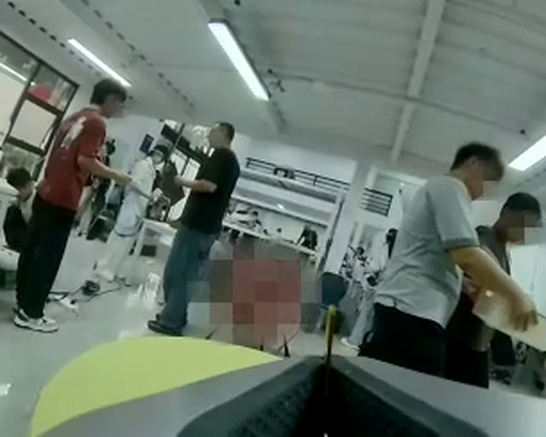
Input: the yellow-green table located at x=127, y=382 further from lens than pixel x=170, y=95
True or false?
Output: false
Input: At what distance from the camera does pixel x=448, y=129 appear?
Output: about 307 cm
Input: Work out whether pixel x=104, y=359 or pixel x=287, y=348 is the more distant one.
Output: pixel x=287, y=348
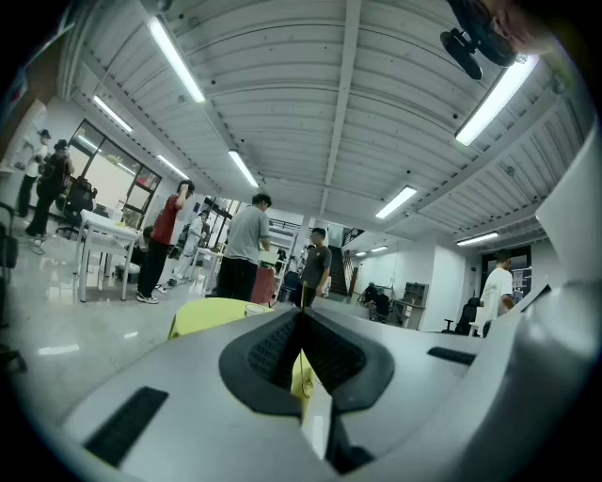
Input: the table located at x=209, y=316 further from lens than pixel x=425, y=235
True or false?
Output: false
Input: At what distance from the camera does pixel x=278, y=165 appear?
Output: about 312 cm
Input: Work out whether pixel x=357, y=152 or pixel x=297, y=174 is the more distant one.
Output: pixel x=297, y=174
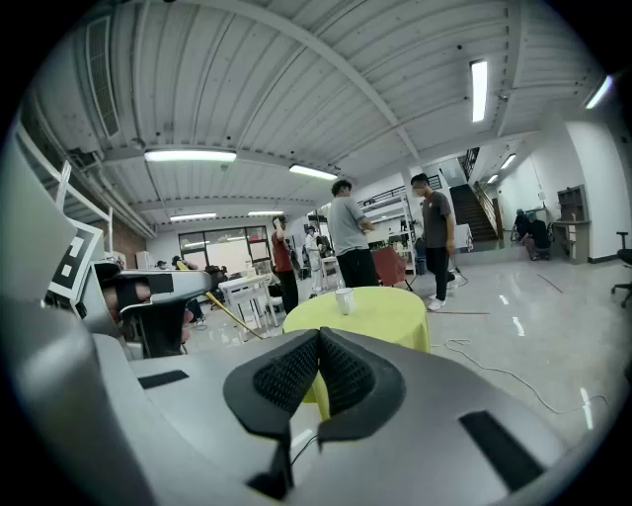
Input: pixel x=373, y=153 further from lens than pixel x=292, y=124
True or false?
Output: true
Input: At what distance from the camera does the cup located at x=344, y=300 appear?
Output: about 61 cm
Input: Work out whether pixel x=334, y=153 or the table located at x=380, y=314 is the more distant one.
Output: pixel x=334, y=153
